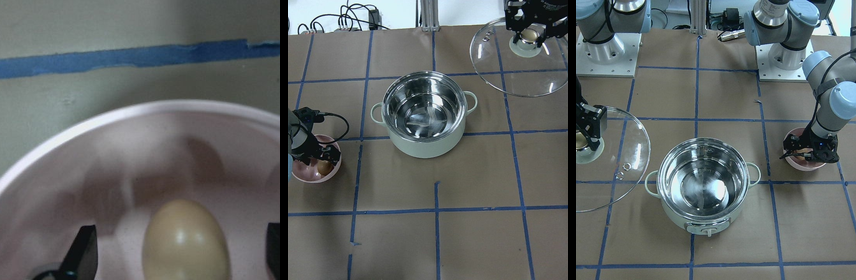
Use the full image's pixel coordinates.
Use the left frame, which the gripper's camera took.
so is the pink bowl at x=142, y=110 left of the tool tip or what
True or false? true
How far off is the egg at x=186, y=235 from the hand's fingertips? Estimated at 9 mm.
